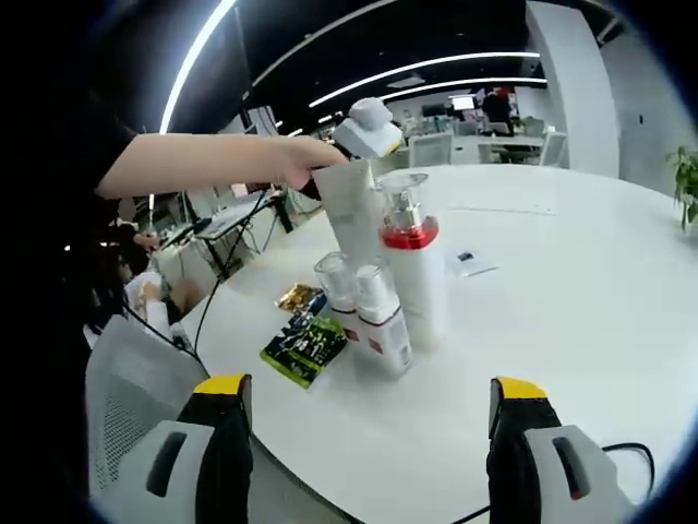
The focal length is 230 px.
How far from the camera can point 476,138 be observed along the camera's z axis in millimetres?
2261

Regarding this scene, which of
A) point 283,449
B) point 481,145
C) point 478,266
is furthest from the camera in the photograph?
point 481,145

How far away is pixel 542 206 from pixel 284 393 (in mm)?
621

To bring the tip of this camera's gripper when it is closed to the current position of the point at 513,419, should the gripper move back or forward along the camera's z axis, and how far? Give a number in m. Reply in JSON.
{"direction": "back", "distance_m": 0.070}

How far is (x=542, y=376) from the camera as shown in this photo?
0.148 metres

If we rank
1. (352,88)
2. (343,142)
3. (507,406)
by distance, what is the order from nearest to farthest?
(507,406) → (343,142) → (352,88)

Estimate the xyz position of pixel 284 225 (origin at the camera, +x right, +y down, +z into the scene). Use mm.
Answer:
(-316, -186, 871)

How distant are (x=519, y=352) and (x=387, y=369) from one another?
0.135m

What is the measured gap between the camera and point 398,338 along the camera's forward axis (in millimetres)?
179

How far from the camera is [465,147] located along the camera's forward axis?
6.151 feet

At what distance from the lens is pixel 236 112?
1.550ft

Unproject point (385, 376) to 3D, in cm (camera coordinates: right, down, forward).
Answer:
(2.2, 10.4, 21.2)

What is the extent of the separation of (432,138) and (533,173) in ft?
3.848

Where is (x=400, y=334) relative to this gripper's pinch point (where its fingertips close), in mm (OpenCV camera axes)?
(19, -5, 51)

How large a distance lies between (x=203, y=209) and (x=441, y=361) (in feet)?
16.365

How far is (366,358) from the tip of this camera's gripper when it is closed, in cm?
9.3

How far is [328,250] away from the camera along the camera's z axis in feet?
1.634

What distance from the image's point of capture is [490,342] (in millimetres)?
204

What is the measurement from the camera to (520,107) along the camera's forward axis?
9.842 ft

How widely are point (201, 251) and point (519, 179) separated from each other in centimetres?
199.3

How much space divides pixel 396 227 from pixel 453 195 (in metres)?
0.514

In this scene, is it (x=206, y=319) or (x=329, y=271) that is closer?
(x=329, y=271)

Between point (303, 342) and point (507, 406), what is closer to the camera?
point (507, 406)

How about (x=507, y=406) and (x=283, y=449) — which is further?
(x=283, y=449)

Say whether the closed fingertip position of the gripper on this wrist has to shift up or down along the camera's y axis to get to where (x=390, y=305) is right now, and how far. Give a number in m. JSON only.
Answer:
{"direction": "up", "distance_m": 0.031}

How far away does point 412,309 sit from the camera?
196 mm

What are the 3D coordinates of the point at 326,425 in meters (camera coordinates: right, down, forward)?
(-0.034, 0.144, 0.179)
